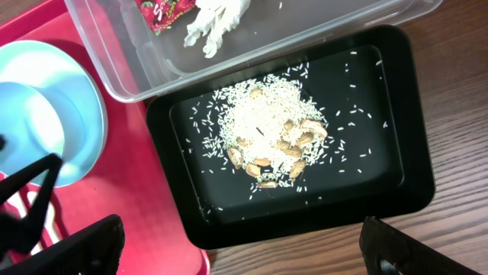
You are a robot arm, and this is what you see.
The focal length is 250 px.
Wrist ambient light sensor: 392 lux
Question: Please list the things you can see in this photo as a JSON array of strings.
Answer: ["black tray", "small white grains", "tan pieces", "clear plastic container", "crumpled white item", "red patterned item", "light blue dishware", "red tray", "wooden surface", "black gripper parts"]

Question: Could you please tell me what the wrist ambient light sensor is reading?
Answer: 392 lux

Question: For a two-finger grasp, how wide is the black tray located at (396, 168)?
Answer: 27.1 centimeters.

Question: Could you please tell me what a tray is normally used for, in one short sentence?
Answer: It is normally used for holding or carrying food and other items.

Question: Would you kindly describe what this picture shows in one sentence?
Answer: A black tray holding a pile of small white grains and tan pieces sits on a wooden surface, beside a clear plastic container and a red tray with light blue dishware.

